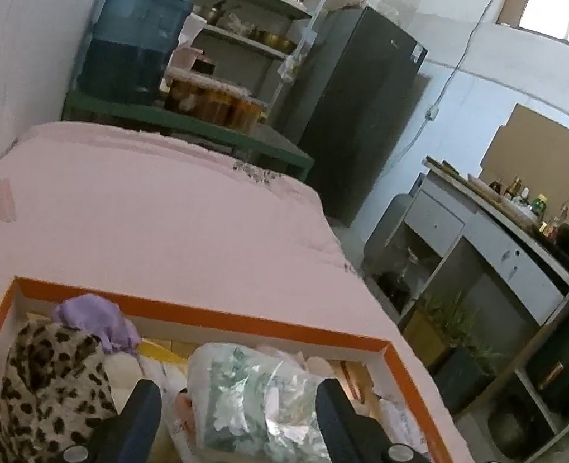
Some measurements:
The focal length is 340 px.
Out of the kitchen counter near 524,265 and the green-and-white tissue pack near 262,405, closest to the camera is the green-and-white tissue pack.
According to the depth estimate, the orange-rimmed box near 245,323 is 22 centimetres from the camera.
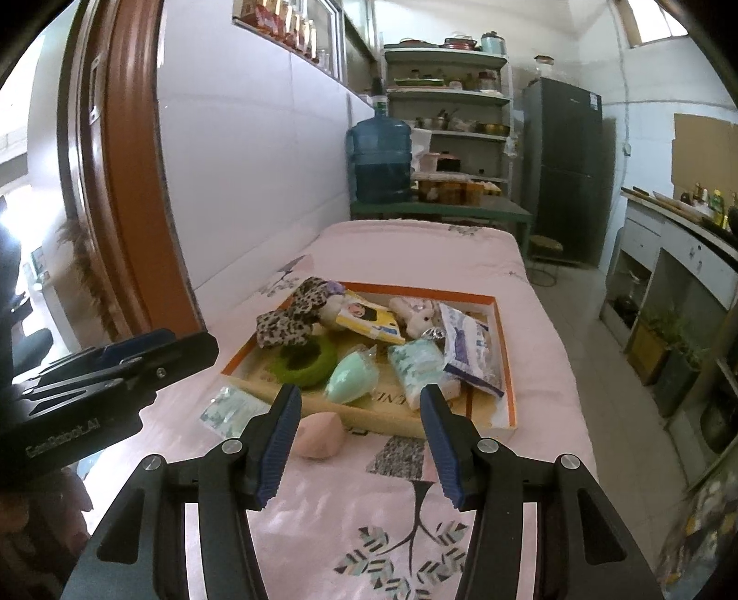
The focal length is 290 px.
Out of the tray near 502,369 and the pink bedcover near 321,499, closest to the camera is the pink bedcover.
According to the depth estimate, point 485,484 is 6 centimetres from the camera.
